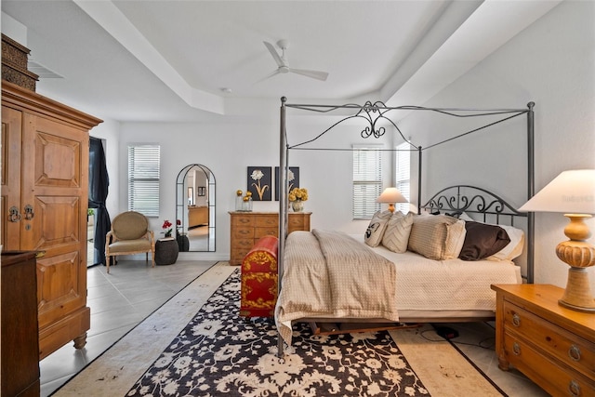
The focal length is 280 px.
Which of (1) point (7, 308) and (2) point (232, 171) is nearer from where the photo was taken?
(1) point (7, 308)

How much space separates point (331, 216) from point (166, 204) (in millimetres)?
3188

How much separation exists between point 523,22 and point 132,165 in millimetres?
5963

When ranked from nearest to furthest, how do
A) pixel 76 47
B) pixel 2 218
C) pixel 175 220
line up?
pixel 2 218, pixel 76 47, pixel 175 220

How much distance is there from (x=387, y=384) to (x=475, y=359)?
2.65ft

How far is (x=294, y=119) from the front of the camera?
5094 mm

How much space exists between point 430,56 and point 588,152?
160 cm

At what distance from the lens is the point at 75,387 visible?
5.89 ft

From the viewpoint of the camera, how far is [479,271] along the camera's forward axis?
216 centimetres

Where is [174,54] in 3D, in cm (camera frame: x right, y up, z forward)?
(-148, 173, 333)

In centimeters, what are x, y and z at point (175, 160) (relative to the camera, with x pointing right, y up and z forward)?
(-236, 73, 534)

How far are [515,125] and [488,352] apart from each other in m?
1.94

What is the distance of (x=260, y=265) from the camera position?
8.80ft

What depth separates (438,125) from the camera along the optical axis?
12.1 feet

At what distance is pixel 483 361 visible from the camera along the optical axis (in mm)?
2078

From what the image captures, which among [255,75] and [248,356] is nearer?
[248,356]

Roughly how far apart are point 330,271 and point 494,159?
6.55 ft

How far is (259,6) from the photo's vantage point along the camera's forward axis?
2469mm

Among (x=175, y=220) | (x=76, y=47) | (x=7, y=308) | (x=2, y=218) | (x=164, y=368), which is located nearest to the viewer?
(x=7, y=308)

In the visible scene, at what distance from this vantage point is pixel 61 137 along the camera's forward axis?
2.03 m

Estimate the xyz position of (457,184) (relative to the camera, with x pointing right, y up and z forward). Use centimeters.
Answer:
(191, 17, 330)

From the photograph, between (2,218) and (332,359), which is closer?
(2,218)

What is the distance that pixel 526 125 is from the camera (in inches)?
91.6
